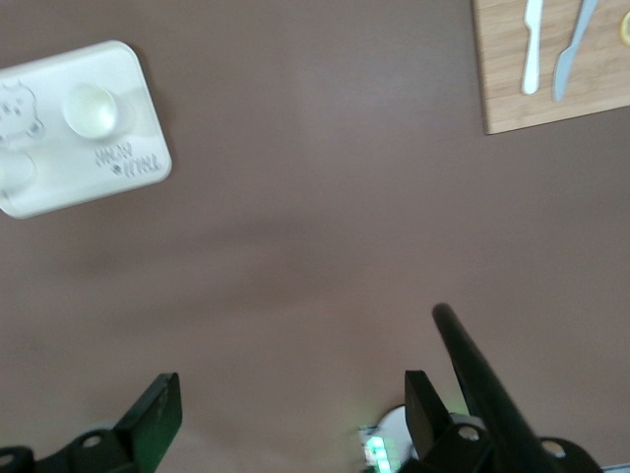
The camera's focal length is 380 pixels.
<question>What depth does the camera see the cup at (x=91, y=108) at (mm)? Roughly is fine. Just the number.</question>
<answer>609</answer>
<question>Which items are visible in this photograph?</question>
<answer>White tray, pale round containers, wooden board, knife-like utensils, black gripper parts, brown surface</answer>
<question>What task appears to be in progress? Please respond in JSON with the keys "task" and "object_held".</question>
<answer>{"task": "unclear; possibly handling tableware", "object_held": null}</answer>
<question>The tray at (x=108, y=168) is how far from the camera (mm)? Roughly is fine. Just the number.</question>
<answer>638</answer>
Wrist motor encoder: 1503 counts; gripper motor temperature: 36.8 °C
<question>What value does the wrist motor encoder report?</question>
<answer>The wrist motor encoder reports 1503 counts.</answer>
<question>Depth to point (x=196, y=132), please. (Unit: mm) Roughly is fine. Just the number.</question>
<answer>626</answer>
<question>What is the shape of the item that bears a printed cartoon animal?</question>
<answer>Rectangular with rounded corners</answer>
